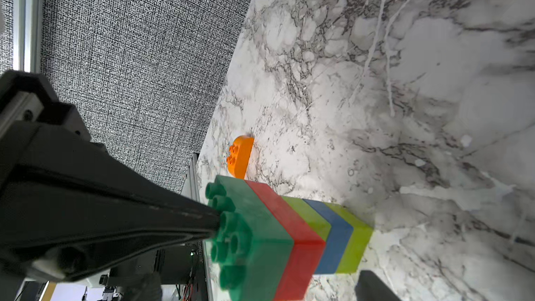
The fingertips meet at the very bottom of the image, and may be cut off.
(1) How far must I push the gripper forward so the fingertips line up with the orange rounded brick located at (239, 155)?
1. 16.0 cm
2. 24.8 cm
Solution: 2
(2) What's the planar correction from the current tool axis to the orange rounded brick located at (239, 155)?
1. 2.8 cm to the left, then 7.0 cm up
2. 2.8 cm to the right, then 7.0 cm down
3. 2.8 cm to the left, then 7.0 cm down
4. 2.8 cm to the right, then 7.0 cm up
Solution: 3
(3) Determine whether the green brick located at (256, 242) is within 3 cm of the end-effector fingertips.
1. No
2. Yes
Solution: 2
